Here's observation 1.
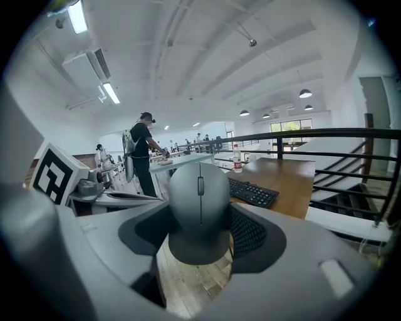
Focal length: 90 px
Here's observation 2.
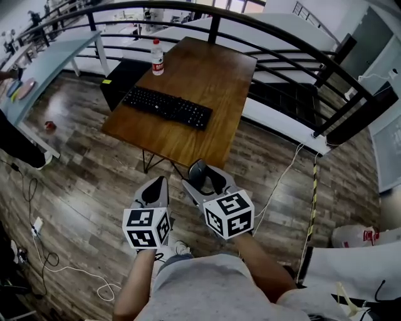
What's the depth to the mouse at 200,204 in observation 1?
0.3 feet
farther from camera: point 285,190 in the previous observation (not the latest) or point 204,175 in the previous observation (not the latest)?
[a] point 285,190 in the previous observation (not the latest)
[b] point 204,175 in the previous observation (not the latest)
a
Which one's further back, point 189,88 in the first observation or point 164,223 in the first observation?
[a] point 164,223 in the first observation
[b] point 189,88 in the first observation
b
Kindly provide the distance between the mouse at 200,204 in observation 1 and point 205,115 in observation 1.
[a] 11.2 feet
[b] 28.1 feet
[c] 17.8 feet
c
